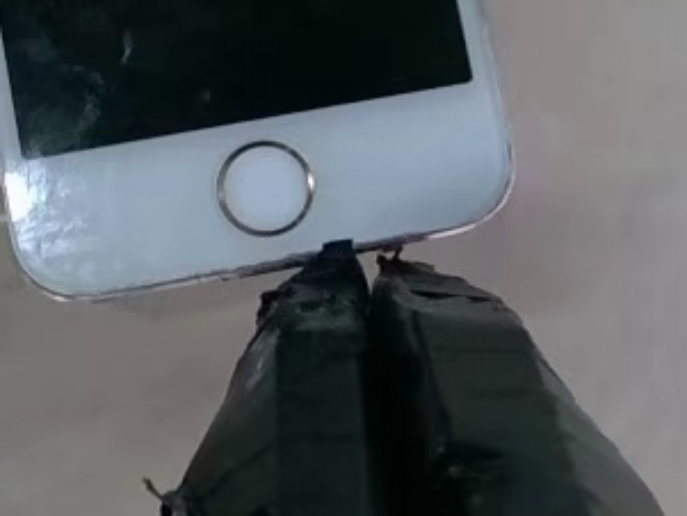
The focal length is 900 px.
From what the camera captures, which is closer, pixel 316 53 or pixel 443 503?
pixel 443 503

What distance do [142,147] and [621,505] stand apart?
0.061 m

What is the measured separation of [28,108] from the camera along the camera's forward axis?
3.86 inches

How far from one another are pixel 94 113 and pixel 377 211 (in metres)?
0.034

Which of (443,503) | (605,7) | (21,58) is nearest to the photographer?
(443,503)

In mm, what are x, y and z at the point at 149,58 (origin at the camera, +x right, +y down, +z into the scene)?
(-22, -23, 101)

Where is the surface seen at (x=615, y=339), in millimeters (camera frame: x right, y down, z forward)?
(37, 11, 127)

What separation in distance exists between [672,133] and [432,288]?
5.7 centimetres

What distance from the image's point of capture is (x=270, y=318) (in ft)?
0.276

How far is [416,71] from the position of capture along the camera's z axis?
106mm

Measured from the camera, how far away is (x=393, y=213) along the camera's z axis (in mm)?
106

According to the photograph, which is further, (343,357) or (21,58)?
(21,58)

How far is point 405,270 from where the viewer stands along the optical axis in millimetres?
93

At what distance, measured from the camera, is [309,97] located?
0.336ft

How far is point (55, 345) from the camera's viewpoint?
112 millimetres

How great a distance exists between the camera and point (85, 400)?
0.113 meters

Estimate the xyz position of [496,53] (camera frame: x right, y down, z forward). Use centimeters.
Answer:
(2.0, -2.7, 12.0)

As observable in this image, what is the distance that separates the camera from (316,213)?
104mm

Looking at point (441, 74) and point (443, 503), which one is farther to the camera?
point (441, 74)

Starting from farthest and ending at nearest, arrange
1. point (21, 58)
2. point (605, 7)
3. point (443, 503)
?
point (605, 7) > point (21, 58) > point (443, 503)

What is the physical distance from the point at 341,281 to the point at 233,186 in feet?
0.062
